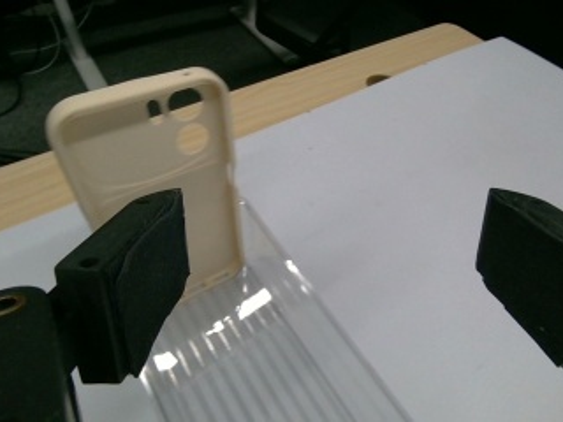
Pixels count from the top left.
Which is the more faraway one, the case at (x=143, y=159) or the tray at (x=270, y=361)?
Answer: the tray
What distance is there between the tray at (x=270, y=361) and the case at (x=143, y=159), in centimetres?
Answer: 15.9 centimetres
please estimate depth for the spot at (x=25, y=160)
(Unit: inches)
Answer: 15.5 inches
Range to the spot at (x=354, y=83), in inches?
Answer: 20.1 inches
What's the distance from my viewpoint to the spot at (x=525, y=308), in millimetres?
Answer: 82 millimetres
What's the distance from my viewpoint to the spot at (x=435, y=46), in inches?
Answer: 23.1 inches
